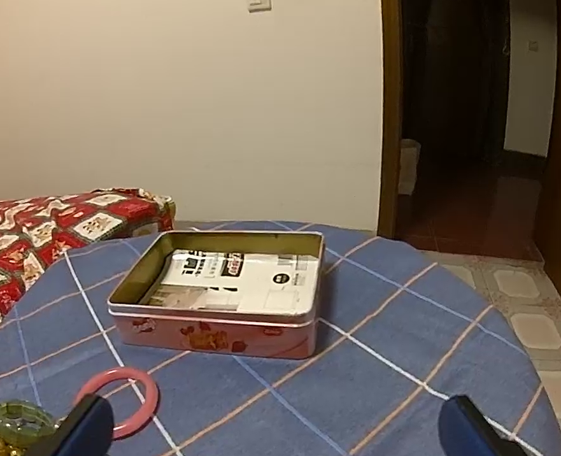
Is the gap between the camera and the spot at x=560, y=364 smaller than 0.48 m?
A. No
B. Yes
A.
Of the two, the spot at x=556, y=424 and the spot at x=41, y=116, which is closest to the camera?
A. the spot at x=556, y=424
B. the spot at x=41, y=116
A.
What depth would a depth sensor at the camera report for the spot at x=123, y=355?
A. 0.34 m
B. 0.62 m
A.
